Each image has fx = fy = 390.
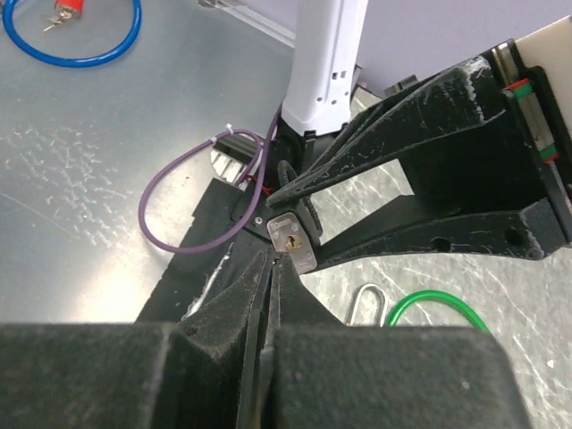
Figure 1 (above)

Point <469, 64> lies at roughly 5.0 inches from the camera.
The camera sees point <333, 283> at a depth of 20.7 inches.
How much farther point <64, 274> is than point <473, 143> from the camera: 11.2 inches.
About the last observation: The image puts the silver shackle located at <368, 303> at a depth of 20.8 inches.
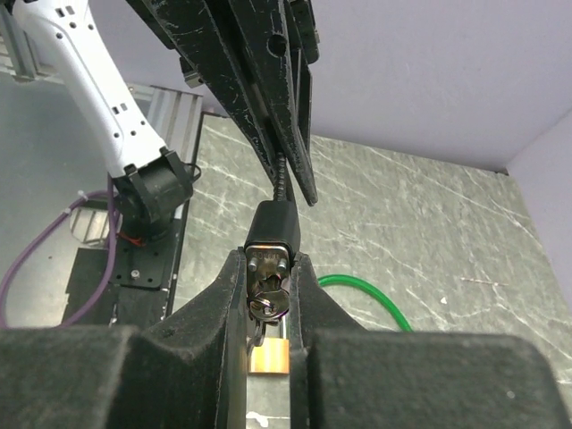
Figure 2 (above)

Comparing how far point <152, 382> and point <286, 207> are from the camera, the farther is point <286, 207>.
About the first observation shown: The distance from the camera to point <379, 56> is 26.6 inches.
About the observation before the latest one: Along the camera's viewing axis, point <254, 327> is 3.1 inches out.
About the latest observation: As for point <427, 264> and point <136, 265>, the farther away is point <427, 264>.
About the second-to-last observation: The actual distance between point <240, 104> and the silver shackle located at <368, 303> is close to 13.8 inches.
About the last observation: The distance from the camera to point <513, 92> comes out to 28.8 inches.
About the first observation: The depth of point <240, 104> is 23.6 inches.
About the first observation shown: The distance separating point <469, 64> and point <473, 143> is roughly 1.4 inches.
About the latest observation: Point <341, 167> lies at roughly 29.5 inches from the camera.
